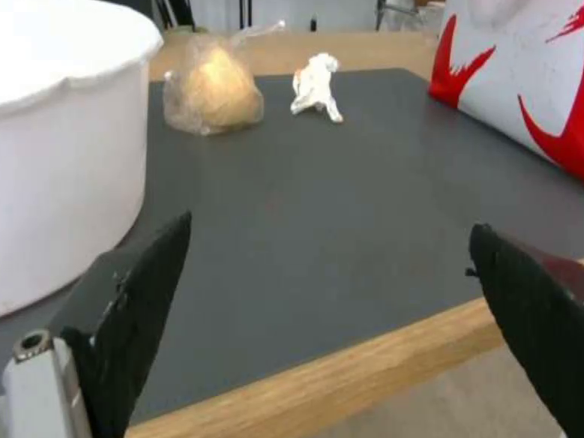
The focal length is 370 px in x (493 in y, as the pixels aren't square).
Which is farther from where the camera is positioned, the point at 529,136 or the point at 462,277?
the point at 529,136

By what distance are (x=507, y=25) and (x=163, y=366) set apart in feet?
1.29

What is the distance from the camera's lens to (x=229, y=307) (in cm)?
21.2

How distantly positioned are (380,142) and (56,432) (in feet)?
1.20

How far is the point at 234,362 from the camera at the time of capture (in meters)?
0.18

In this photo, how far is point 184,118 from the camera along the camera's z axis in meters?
0.37

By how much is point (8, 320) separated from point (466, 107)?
47.4 centimetres

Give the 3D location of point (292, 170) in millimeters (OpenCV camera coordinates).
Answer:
(1, -33, 335)

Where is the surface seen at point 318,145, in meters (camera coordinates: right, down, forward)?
(0.028, -0.057, 0.376)

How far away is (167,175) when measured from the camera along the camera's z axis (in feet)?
1.04

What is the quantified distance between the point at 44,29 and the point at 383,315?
0.31 meters

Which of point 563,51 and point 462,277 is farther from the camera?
point 563,51

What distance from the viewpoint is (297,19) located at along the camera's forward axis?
2.64 m

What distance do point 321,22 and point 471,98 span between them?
8.116ft

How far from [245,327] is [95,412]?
0.420 ft

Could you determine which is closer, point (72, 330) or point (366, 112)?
point (72, 330)

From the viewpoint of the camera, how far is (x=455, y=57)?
0.45 metres

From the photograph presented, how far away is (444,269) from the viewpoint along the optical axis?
0.25 m

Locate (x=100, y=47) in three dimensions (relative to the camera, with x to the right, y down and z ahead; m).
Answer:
(-0.153, -0.103, 0.296)

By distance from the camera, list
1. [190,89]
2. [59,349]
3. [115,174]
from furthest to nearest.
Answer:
[190,89] > [115,174] > [59,349]

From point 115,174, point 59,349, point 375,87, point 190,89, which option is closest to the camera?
point 59,349

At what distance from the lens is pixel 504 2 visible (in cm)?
35.9

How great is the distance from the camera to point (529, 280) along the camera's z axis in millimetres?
95
